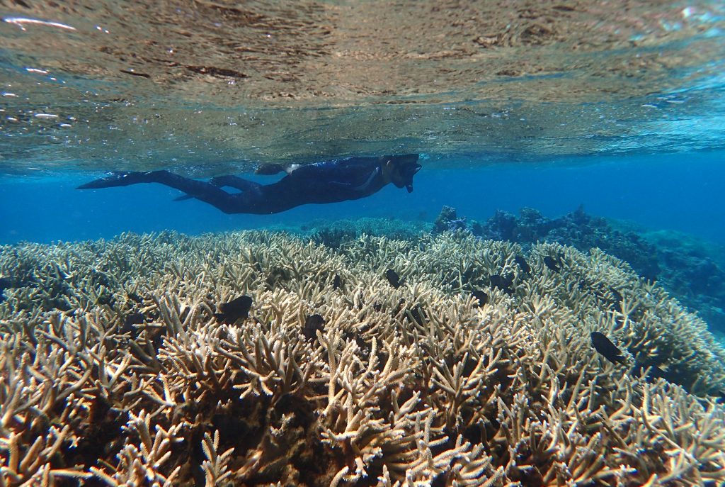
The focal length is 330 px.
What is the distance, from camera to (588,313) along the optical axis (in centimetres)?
601

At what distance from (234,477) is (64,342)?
6.78ft

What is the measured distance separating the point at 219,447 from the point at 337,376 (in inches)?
39.0

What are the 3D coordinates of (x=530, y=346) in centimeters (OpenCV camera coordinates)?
(195, 120, 383)

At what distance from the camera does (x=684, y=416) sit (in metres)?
3.00

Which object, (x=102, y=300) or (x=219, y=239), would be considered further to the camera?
(x=219, y=239)

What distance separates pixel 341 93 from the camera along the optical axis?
8.36 metres

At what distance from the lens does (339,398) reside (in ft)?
8.48

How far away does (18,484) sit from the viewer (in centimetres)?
187

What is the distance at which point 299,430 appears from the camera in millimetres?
2496

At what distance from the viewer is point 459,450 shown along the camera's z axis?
2.39 m

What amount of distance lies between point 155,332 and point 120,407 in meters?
1.04

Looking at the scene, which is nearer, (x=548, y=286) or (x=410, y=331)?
(x=410, y=331)

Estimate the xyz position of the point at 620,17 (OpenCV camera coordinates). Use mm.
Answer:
(3929, -3439, 5035)

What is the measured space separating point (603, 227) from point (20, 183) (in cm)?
5043

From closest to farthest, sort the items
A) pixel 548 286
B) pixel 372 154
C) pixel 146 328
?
pixel 146 328 → pixel 548 286 → pixel 372 154

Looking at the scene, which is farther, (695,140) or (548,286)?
(695,140)

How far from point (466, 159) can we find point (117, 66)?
22.5 m

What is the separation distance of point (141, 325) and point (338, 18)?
475 centimetres

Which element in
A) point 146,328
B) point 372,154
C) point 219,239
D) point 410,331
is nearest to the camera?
point 146,328

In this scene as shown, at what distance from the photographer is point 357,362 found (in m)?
3.16

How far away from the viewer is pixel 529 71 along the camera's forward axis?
23.6 feet

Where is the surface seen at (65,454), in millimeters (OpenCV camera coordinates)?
(-2030, 1442, 2260)
